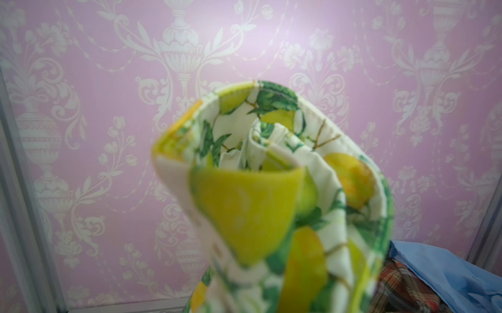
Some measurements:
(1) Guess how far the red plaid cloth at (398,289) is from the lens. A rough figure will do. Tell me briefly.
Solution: The red plaid cloth at (398,289) sits about 37 cm away.
